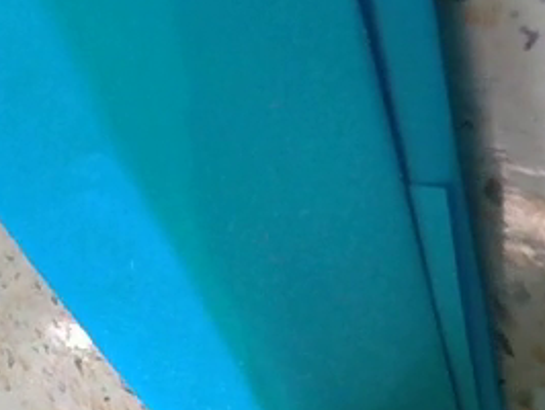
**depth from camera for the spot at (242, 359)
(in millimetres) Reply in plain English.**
Roughly 95mm.

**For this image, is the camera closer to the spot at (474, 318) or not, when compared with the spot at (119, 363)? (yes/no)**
Yes.

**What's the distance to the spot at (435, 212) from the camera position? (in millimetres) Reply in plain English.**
69mm.

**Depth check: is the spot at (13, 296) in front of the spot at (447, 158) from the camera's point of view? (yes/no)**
No.

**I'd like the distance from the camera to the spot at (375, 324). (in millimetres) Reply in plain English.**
I'd estimate 77mm.

